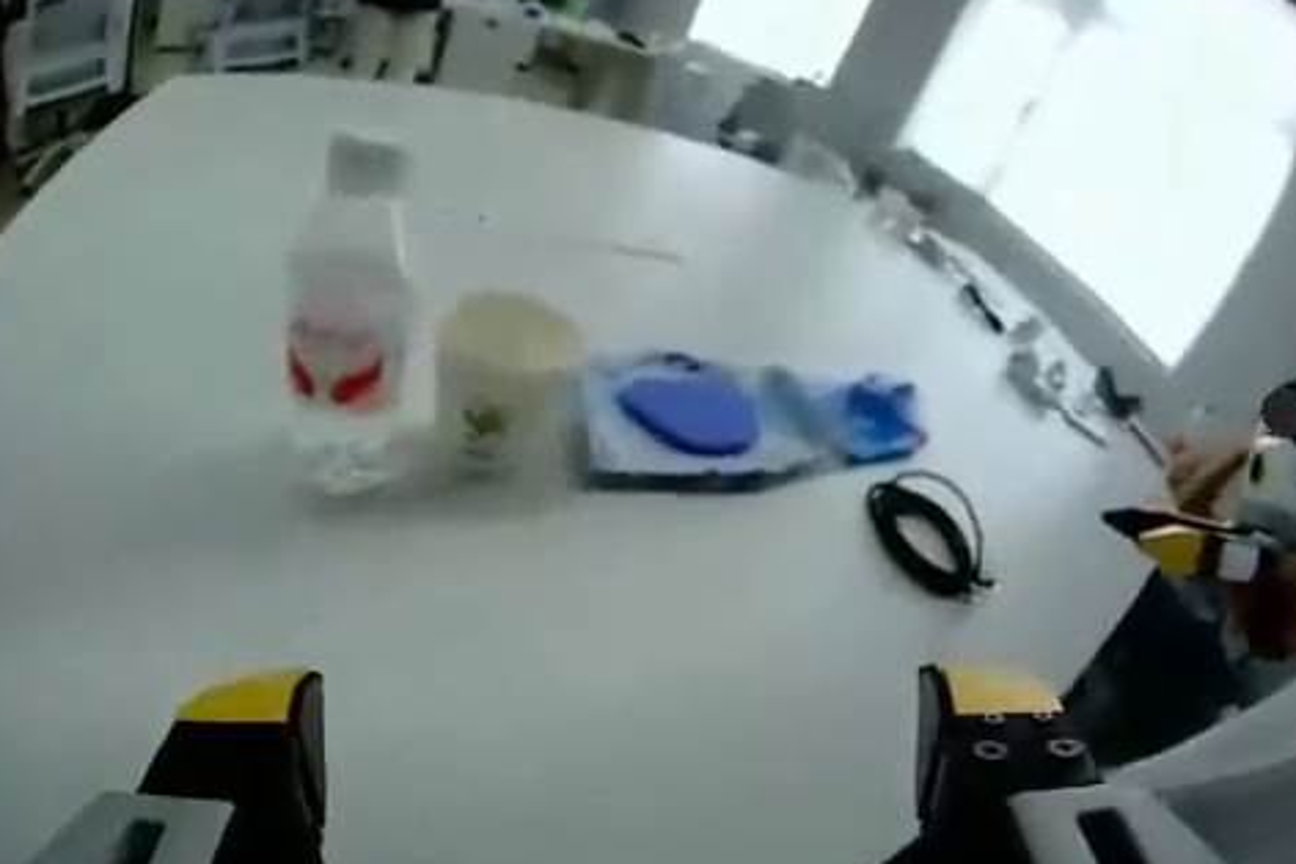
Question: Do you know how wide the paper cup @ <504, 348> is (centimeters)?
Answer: about 6.4 centimeters

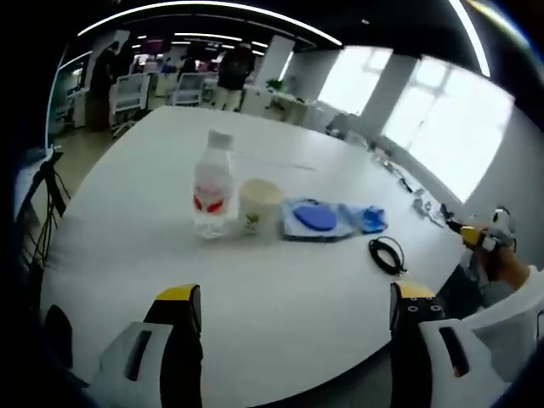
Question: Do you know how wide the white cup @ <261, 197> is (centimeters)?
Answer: about 6.5 centimeters

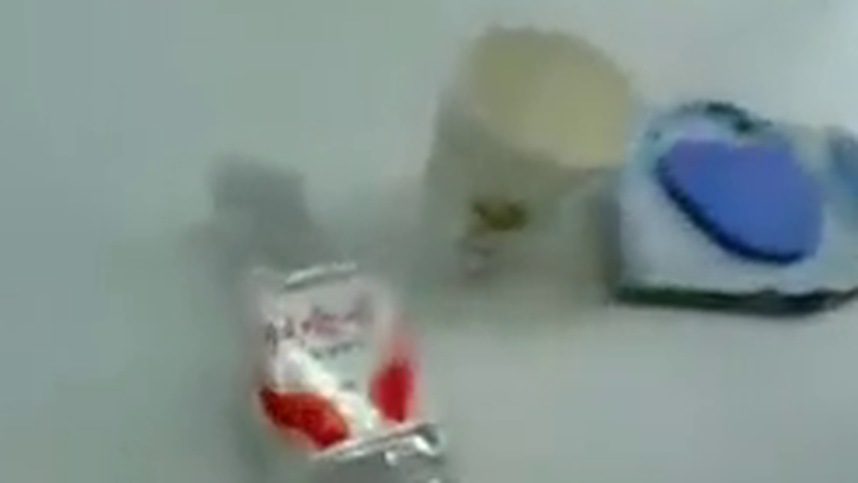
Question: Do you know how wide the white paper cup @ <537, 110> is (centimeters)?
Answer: about 5.5 centimeters

